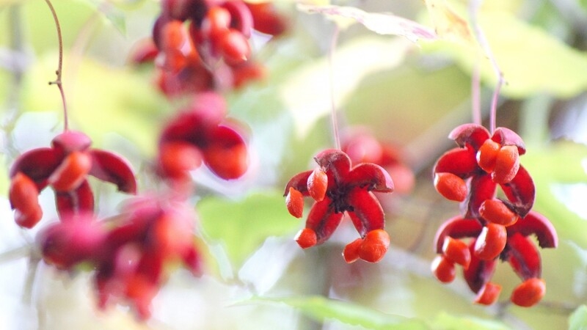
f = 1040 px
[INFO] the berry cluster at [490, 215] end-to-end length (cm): 2.6
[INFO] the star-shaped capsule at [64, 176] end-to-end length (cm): 1.8
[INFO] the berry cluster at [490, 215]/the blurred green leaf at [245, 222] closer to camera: berry cluster
